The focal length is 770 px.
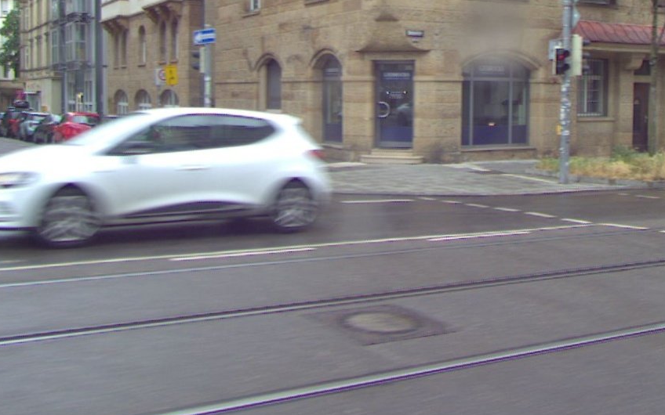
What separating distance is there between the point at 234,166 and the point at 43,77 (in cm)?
5443

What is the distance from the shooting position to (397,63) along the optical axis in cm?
2003

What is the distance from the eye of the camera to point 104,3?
39.9 meters

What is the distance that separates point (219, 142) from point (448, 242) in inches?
111

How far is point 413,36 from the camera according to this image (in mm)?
19048

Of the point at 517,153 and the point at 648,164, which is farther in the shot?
the point at 517,153

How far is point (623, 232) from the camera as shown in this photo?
29.1 feet

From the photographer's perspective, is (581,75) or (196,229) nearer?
(196,229)

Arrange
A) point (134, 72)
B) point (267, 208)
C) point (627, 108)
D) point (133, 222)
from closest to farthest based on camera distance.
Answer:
point (133, 222) < point (267, 208) < point (627, 108) < point (134, 72)

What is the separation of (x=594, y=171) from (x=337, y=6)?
7.79 m

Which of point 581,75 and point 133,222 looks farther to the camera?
point 581,75

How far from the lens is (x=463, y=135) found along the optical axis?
20814 millimetres

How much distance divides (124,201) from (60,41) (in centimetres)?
4850

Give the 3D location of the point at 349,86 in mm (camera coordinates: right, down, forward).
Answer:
(437, -3049, 19930)

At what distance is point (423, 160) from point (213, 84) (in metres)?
12.4

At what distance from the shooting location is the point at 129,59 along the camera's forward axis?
38.2m

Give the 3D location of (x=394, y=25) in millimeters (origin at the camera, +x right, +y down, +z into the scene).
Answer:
(1539, -4348, 18802)

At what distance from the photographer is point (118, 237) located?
8302 millimetres

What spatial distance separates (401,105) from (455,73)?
1.63m

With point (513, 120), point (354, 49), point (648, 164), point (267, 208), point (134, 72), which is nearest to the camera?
point (267, 208)

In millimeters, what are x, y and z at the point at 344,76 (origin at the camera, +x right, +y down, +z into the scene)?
(326, -3316, 20030)

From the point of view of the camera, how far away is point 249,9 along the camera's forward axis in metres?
25.2

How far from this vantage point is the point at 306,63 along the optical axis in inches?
866
